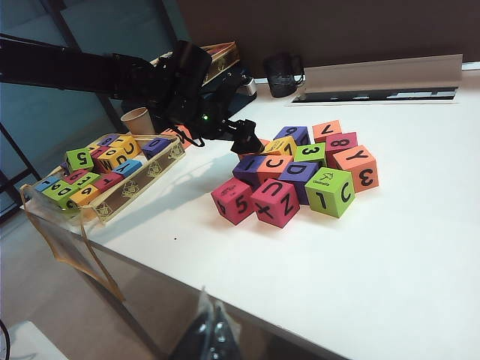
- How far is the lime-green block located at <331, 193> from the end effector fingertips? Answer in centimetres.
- The gap is 41.2 cm.
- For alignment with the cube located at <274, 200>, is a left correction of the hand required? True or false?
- false
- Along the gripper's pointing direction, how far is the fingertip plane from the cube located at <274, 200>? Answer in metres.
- Estimated 0.354 m.
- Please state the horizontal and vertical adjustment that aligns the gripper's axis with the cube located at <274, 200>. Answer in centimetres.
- To center the cube located at <274, 200> on the tool axis, the gripper moves 4.6 cm to the right and 21.1 cm down.
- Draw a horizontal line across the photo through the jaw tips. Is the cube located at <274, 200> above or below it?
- The cube located at <274, 200> appears above the jaw tips in the photo.
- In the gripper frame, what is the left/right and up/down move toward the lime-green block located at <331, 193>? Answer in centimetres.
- The gripper should go 12.5 cm to the right and 18.9 cm down.
